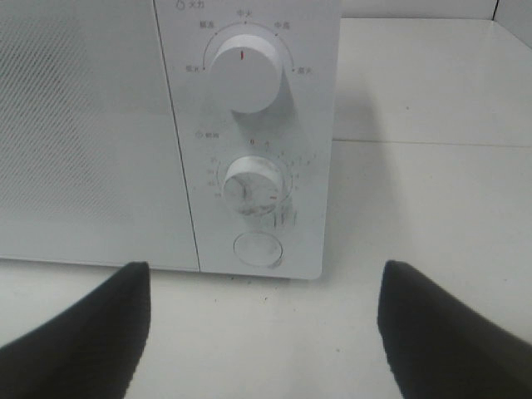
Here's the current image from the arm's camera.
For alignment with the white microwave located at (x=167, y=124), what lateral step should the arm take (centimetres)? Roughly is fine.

6 centimetres left

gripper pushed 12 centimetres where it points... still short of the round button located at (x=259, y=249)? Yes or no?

yes

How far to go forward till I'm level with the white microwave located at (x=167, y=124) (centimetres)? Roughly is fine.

approx. 15 centimetres

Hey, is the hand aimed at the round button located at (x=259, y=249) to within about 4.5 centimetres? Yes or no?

no

